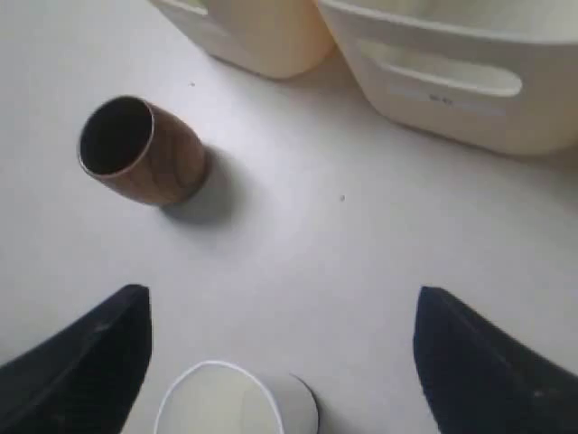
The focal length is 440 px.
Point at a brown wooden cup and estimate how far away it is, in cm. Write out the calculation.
Pixel: (169, 163)
Edge pixels: (123, 194), (164, 112)
Size in the image = sqrt((164 - 123)^2 + (194 - 112)^2) = 92 px
Real size: about 6.6 cm
Depth = focal length * real size / size in the image = 440 * 6.6 / 92 = 31.6 cm
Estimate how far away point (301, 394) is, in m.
0.265
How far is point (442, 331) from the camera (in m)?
0.096
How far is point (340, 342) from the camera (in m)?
0.291
